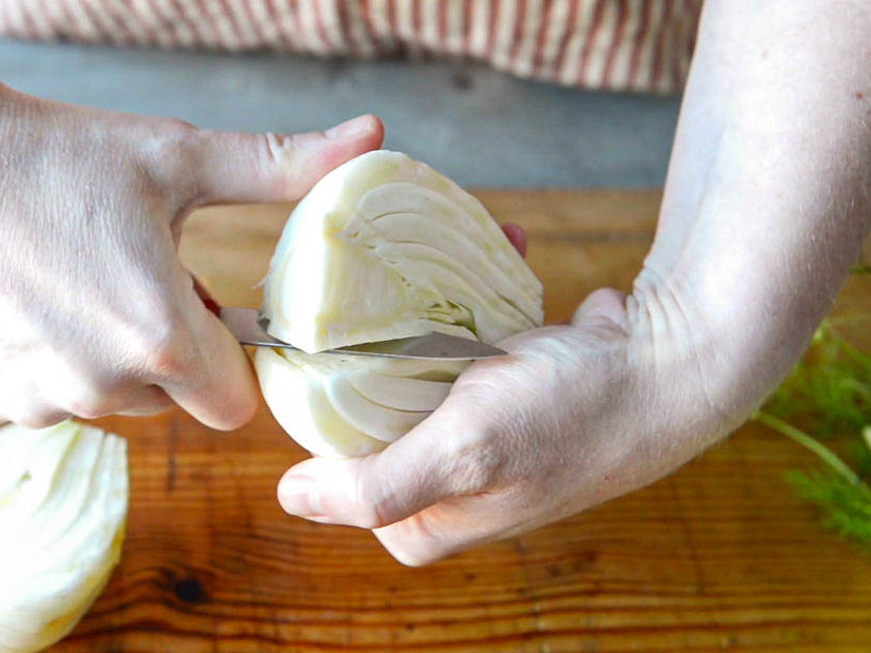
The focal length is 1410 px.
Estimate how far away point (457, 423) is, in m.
0.41
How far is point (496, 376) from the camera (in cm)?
42.0
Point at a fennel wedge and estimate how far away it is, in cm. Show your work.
Position in the image: (382, 293)
Edges: (293, 437), (455, 184)
Apparent size = √((455 - 293)² + (437 - 184)²) = 300 px
Physical size ≈ 8.9 cm
Distance from the camera = focal length · physical size / apparent size = 1410 · 8.9 / 300 = 41.8 cm
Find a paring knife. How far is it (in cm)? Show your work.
Position in the image: (392, 347)
Edges: (220, 320), (504, 354)
Apparent size = √((504 - 220)² + (354 - 320)²) = 286 px
Physical size ≈ 8.6 cm
Distance from the camera = focal length · physical size / apparent size = 1410 · 8.6 / 286 = 42.4 cm
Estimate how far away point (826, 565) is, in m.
0.54
